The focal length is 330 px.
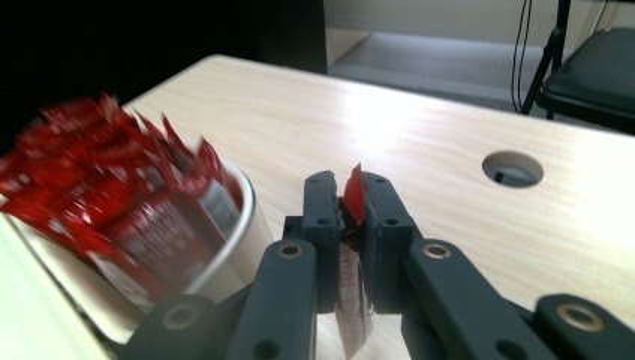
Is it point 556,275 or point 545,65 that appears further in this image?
point 545,65

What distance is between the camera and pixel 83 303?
111mm

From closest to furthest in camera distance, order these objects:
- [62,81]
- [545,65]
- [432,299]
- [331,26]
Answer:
[432,299] → [545,65] → [62,81] → [331,26]

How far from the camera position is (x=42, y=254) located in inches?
5.19

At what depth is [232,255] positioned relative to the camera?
11.8 centimetres

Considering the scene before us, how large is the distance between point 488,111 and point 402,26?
51.46 inches

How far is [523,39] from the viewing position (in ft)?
4.109

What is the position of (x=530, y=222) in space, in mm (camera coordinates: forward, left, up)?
(256, -169, -34)

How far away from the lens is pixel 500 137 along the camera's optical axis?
33.3cm

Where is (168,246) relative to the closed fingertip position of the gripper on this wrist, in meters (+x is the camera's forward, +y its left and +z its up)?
(0.007, 0.063, -0.018)

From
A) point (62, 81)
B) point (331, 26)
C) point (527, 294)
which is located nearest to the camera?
point (527, 294)

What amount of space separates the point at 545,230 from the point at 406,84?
1565mm

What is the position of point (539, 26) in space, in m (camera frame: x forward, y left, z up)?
(1.174, -0.811, 0.557)

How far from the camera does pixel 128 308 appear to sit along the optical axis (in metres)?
0.120

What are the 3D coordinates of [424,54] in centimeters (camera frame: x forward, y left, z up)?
(187.9, -62.3, 72.2)

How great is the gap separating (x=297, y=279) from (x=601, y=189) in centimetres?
31.4

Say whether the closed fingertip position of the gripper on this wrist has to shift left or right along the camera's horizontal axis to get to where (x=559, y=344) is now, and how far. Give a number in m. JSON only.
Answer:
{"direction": "right", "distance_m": 0.029}

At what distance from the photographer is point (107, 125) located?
0.545 ft

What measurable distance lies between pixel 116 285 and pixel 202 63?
58.9 cm

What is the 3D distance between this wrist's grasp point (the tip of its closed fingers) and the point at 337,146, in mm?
262

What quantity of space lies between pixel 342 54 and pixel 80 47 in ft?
4.841

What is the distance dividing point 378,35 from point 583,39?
1.285m

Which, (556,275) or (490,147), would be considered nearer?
(556,275)

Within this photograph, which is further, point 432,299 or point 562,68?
point 562,68

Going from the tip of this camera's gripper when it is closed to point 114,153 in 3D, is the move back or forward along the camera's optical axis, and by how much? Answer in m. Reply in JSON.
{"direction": "forward", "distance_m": 0.031}

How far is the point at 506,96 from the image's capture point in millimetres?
1463

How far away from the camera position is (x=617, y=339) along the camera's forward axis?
0.049 meters
